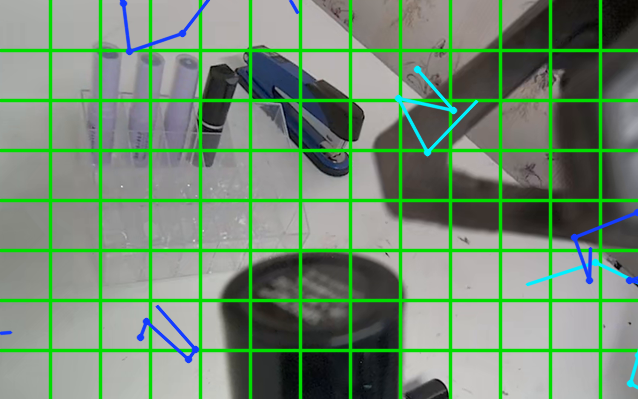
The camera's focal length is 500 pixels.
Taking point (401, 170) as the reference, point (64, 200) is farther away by 269 mm.
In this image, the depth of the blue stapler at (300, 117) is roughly 506 mm.
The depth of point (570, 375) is 442 mm.
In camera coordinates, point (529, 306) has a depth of 482 mm.
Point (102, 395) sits 281 mm from the camera.
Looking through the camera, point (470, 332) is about 429 mm away.
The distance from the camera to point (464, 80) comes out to 95 mm.
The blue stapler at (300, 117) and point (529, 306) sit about 286 mm from each other.
